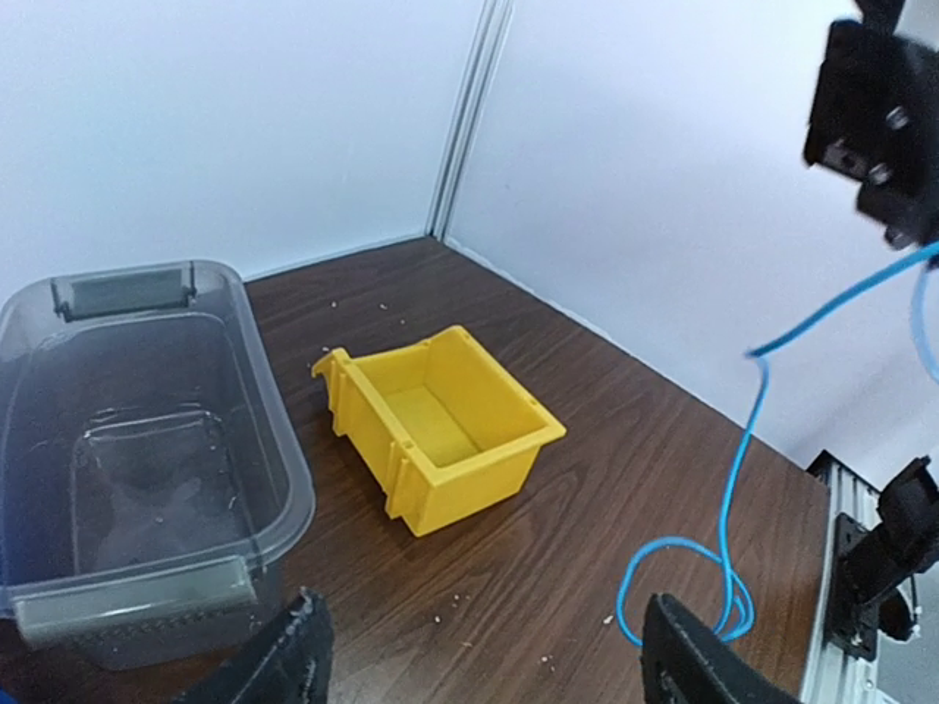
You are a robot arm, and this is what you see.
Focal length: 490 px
(1) Suppose the image is cut down the middle and the two halves trade places. Would the grey bin located at x=157, y=487 then sit in the left-hand half?
Solution: No
(2) Would tapping the grey bin located at x=157, y=487 from the left move it closer to the middle of the image?
Solution: Yes
